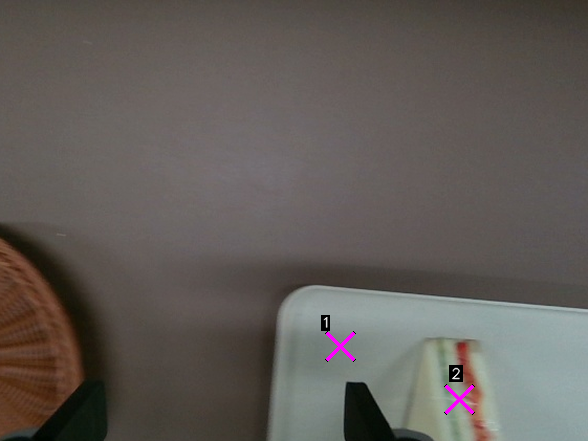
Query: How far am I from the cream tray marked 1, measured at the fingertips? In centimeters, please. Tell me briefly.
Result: 24.3 cm in a straight line.
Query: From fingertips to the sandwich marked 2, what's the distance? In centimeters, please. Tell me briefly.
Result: 26.1 cm from the fingertips.
